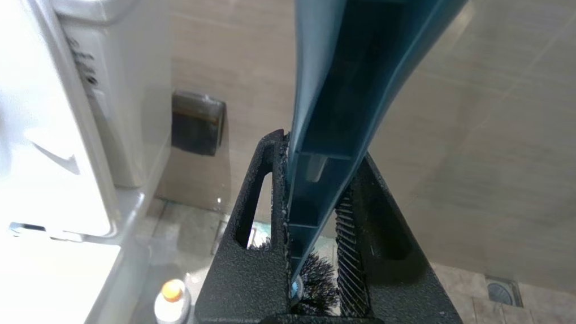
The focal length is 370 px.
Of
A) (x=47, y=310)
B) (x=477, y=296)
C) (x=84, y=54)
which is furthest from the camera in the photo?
(x=477, y=296)

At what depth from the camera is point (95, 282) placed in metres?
0.45

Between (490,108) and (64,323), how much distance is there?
2.249ft

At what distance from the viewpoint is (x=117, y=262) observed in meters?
0.48

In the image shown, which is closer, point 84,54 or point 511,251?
point 84,54

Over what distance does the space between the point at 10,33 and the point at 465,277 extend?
111.3 cm

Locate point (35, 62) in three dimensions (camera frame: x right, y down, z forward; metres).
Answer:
(-0.203, -0.080, 0.282)

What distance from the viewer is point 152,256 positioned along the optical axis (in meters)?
0.92

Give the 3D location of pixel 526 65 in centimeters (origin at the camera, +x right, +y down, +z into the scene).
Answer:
(34.6, -14.0, 53.4)

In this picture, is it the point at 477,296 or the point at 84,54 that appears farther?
the point at 477,296

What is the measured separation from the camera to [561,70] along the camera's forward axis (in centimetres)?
53.5

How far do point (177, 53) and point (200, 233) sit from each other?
53.3cm

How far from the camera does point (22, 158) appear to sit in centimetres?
35.8

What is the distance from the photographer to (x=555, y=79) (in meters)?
0.55

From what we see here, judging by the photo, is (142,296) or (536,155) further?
(142,296)

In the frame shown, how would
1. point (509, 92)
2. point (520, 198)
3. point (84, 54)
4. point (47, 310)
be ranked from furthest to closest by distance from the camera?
point (520, 198) → point (509, 92) → point (47, 310) → point (84, 54)

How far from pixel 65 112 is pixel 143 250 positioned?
0.63m

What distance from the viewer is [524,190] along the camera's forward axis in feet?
2.44

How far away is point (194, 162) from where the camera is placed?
0.84 m

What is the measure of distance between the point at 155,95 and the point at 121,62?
0.451 feet

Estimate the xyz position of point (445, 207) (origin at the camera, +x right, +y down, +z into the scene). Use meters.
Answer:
(0.353, 0.102, 0.823)

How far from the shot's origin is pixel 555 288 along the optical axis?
3.358 feet

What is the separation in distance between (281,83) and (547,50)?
1.286ft
